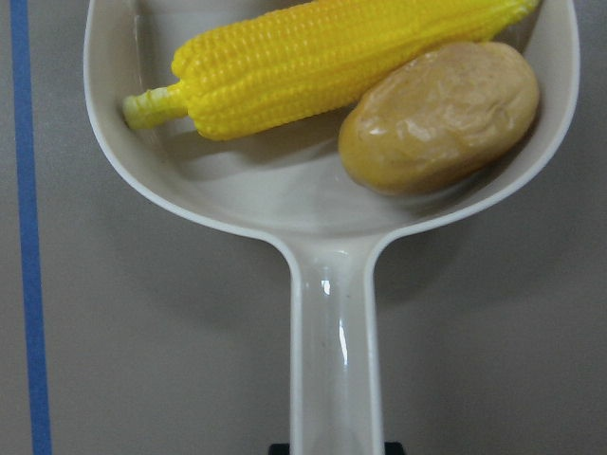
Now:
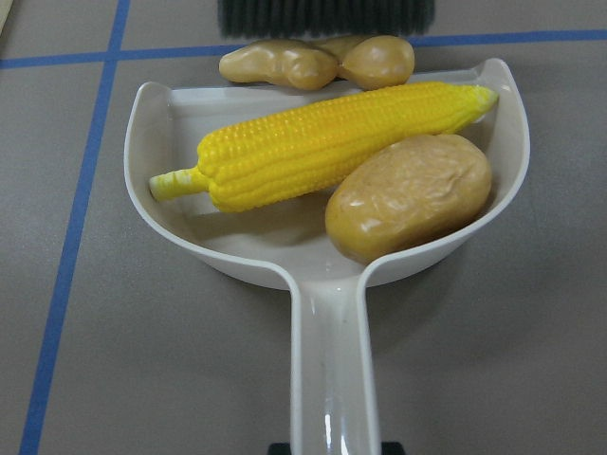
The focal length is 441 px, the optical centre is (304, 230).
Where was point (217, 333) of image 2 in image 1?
[205, 247]
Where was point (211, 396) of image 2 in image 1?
[209, 309]
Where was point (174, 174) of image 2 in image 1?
moved
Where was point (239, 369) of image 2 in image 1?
[233, 280]
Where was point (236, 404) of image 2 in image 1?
[235, 314]
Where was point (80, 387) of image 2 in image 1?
[73, 314]
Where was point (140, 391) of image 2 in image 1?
[137, 311]
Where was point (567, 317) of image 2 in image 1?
[561, 197]
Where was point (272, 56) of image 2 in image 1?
out of view
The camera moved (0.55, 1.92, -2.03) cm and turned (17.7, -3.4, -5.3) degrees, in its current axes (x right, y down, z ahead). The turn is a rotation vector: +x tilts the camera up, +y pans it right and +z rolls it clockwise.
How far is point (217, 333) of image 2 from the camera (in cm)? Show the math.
Match in image 1: (205, 247)
Lens distortion: small
Without the rotation = (205, 247) rotated by (-17.7, 3.4, 5.3) degrees = (220, 380)
Disparity in y = 380 - 333 = 47 px
Pixels from centre = 380 - 230 = 150 px
Depth = (focal length · move down - pixels from centre · move ahead) / disparity = (441 · 1.92 - 150 · (-2.03)) / 47 = (846.72 - (-304.5)) / 47 = 1151.22 / 47 = 24.5 cm
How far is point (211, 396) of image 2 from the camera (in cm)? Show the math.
Match in image 1: (209, 309)
Lens distortion: small
Without the rotation = (209, 309) rotated by (-17.7, 3.4, 5.3) degrees = (213, 452)
Disparity in y = 452 - 396 = 56 px
Pixels from centre = 452 - 230 = 222 px
Depth = (focal length · move down - pixels from centre · move ahead) / disparity = (441 · 1.92 - 222 · (-2.03)) / 56 = (846.72 - (-450.66)) / 56 = 1297.38 / 56 = 23.2 cm
